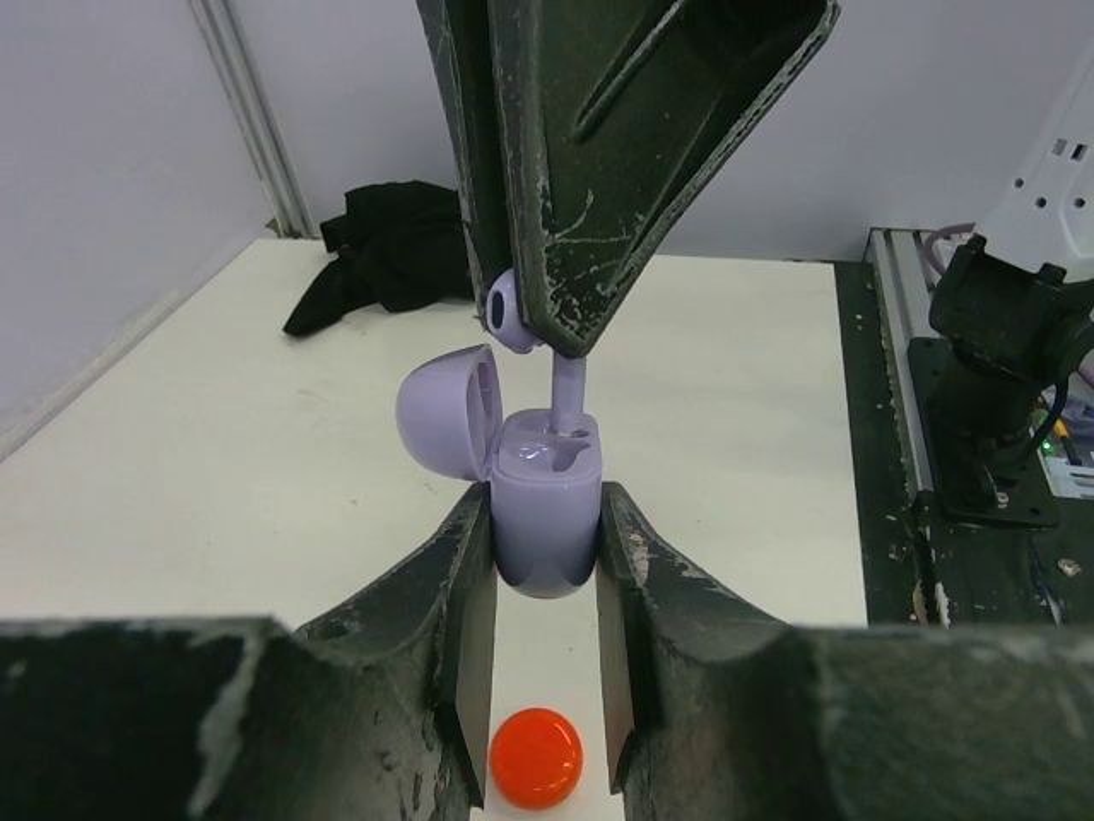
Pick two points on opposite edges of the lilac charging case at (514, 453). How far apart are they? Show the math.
Physical size ≈ 4.7 cm
Edge pixels: (442, 356), (594, 561)
Size in pixels = √((594 − 442)² + (561 − 356)²) = 255 px
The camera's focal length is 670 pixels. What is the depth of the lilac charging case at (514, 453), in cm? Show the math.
Depth = focal length × physical size / size in pixels = 670 × 4.7 / 255 = 12.3 cm
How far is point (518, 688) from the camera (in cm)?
38.6
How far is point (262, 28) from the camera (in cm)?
74.6
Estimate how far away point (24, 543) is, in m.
0.501
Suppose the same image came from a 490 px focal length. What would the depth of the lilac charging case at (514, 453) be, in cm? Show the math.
Depth = focal length × physical size / size in pixels = 490 × 4.7 / 255 = 9.0 cm
